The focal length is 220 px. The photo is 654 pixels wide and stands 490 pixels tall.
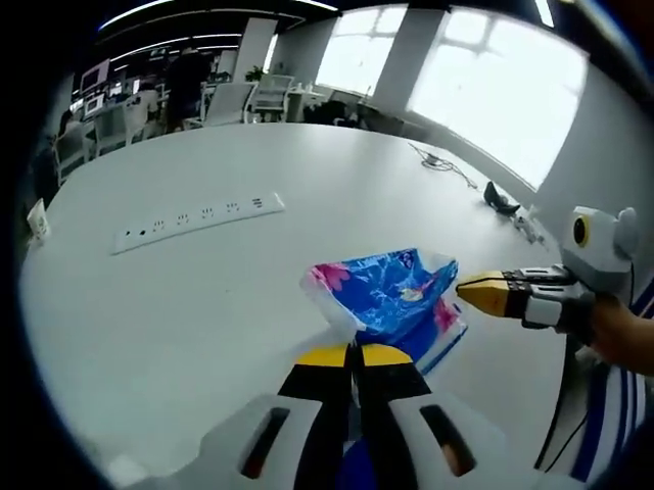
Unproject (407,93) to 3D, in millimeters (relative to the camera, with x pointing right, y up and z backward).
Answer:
(729, 1926, -2041)

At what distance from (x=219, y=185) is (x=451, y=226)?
0.501 metres

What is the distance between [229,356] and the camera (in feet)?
0.523

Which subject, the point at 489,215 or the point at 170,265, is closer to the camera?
the point at 170,265

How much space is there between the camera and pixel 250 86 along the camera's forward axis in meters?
1.297

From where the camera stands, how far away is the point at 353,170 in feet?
1.720

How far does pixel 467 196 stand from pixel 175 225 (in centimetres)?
85.6

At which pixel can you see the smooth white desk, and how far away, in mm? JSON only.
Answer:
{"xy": [183, 297], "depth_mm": 181}

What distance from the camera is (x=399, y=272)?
16.6cm

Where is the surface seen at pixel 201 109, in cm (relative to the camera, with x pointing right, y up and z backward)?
(-168.5, 164.6, -166.8)

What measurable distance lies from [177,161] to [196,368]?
47.5cm

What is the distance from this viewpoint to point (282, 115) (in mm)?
2540

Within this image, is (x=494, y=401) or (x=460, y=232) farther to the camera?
(x=460, y=232)

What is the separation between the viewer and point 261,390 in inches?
5.80

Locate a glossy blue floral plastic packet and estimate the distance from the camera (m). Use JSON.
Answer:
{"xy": [392, 297], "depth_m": 0.145}

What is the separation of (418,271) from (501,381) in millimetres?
225

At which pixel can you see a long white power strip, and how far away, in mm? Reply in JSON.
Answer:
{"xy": [197, 218], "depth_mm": 264}

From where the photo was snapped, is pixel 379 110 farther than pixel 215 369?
Yes

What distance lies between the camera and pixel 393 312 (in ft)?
0.443

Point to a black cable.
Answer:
(441,162)

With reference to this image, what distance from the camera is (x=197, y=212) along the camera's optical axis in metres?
0.272
